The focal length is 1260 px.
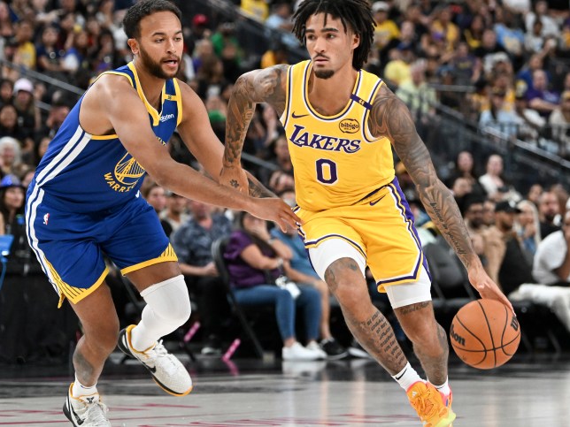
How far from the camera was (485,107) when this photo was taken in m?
21.2

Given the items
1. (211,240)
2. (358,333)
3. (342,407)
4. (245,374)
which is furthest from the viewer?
(211,240)

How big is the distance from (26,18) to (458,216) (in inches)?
485

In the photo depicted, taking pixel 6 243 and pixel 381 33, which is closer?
pixel 6 243

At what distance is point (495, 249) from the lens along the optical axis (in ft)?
48.9

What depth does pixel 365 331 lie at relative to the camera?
255 inches

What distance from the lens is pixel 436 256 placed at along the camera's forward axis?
47.5 feet

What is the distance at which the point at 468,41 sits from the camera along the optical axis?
24.1 m

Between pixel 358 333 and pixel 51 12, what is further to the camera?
pixel 51 12

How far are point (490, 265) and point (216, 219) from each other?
335cm

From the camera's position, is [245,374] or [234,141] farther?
[245,374]

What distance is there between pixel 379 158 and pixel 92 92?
1.58m

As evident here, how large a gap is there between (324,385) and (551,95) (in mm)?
14409

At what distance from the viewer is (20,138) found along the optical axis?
15.1m

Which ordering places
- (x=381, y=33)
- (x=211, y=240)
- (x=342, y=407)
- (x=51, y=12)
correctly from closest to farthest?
(x=342, y=407) → (x=211, y=240) → (x=51, y=12) → (x=381, y=33)

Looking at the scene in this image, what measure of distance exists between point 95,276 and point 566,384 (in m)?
4.83

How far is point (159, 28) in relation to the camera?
648 centimetres

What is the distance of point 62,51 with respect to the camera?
1791cm

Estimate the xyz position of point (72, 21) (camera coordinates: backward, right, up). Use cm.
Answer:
(-1819, -309, 278)

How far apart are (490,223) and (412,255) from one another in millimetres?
8571

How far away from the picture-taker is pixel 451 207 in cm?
660

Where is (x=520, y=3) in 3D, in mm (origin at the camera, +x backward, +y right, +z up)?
(-26393, 4955, 4425)

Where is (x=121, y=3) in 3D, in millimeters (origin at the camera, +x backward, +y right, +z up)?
(-20319, -2644, 3396)
